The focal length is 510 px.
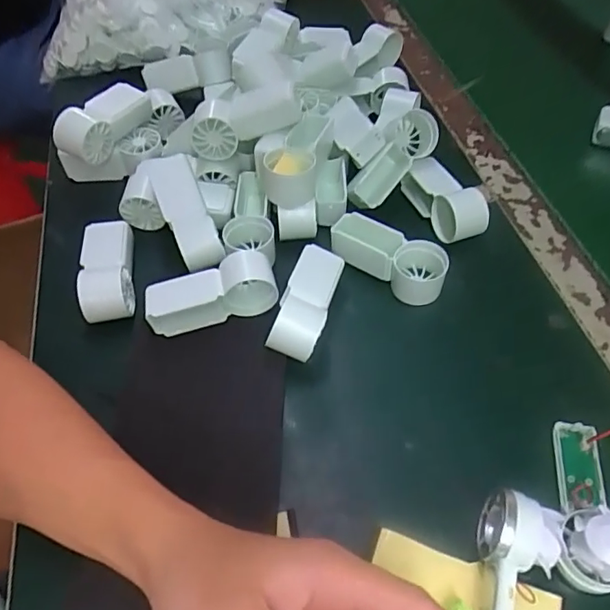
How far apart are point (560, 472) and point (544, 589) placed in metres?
0.067

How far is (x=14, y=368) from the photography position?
309 mm

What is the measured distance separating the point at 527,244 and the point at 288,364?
23.3 centimetres

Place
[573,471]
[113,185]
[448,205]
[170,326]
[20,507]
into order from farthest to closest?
[113,185], [448,205], [170,326], [573,471], [20,507]

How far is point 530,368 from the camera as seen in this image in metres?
0.362

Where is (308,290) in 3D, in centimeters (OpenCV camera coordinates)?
(0.3, -1.1, 36.6)

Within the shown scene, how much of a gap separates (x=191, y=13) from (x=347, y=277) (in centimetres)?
39.9

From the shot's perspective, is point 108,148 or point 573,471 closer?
point 573,471

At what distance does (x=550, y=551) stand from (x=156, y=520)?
7.99 inches

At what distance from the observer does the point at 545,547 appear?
0.267 metres

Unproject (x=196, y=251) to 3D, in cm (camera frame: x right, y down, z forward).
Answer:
(-8.3, -4.1, 39.4)

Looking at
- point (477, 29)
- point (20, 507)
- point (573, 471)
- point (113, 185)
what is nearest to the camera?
point (20, 507)

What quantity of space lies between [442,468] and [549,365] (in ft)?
0.369

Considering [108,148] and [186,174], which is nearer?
[186,174]

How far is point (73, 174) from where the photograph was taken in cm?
48.4

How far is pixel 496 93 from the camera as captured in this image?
0.996m

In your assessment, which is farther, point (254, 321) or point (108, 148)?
point (108, 148)

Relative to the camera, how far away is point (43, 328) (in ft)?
1.268

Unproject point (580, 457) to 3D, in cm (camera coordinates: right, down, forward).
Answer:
(16.8, 9.3, 31.4)

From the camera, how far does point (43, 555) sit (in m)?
0.286

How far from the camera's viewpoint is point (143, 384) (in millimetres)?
362

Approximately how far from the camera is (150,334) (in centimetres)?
38.2

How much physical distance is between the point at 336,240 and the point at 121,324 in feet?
0.581
